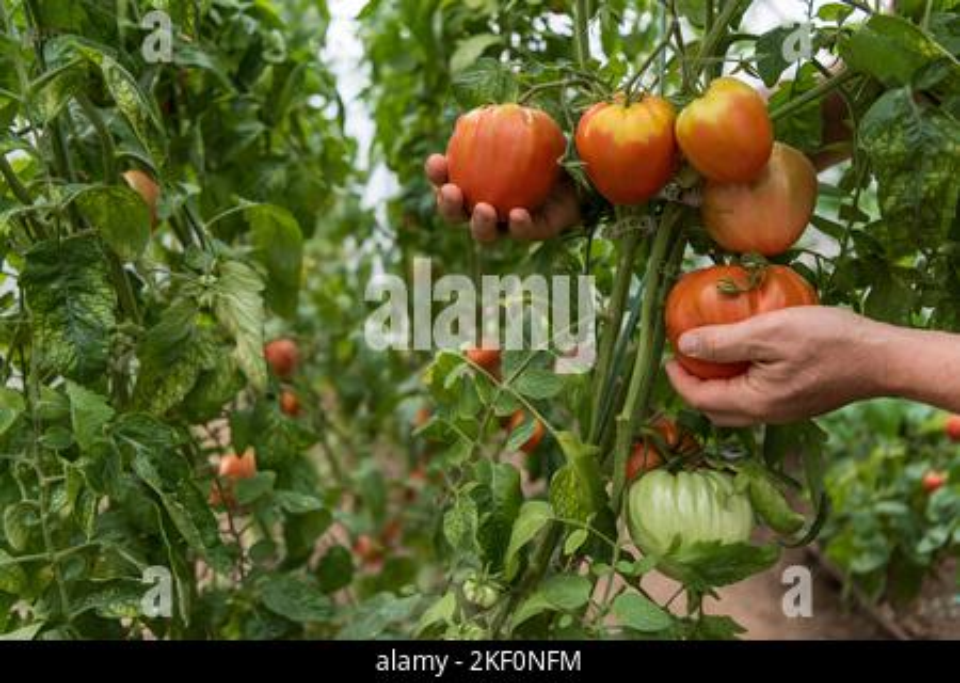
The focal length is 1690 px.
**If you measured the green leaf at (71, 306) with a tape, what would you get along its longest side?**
I'd say 0.10 m.

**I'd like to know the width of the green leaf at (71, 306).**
0.06 m wide.

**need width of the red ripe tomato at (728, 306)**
Somewhere near 0.10 m.

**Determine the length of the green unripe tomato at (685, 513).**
0.09 m or so.

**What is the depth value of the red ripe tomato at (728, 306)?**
Its depth is about 1.19 m.

